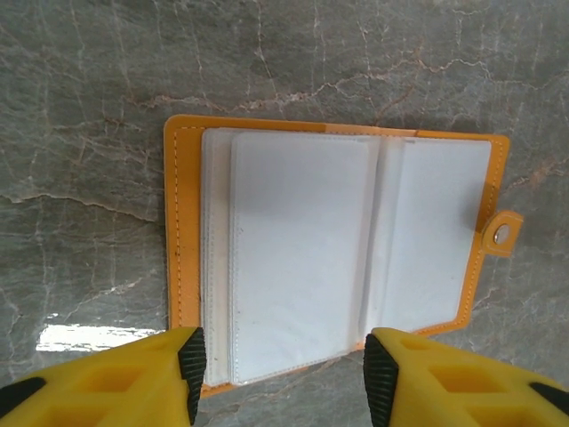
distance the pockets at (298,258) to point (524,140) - 15 cm
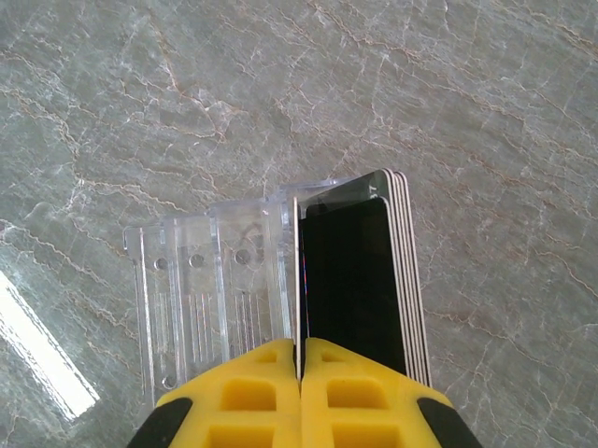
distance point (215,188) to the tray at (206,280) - 5 cm
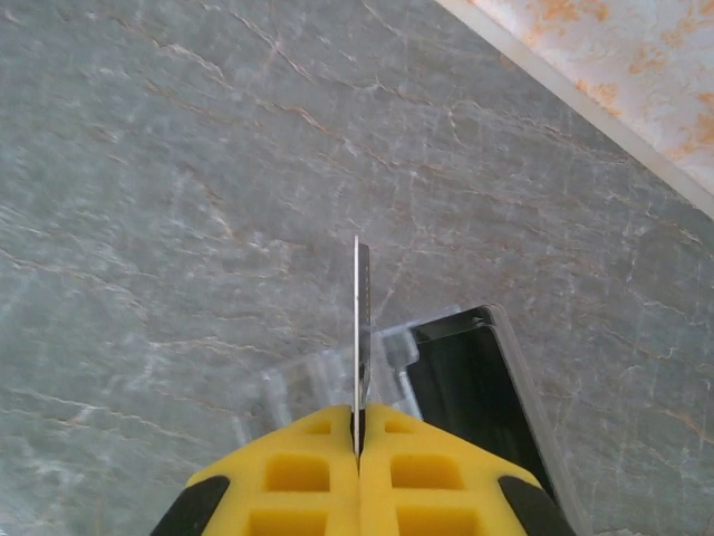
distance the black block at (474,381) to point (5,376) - 23 cm
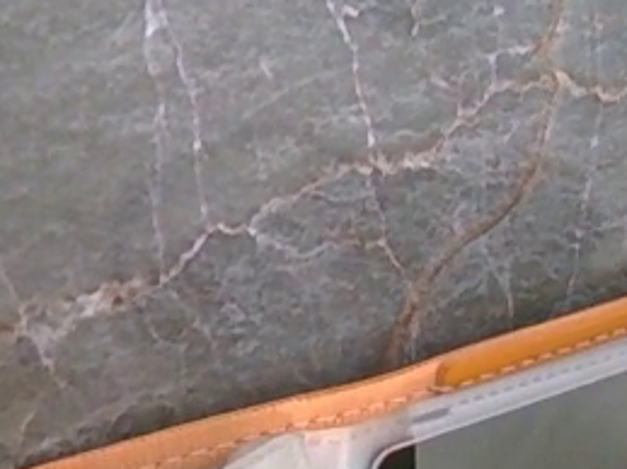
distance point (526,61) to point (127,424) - 6 cm
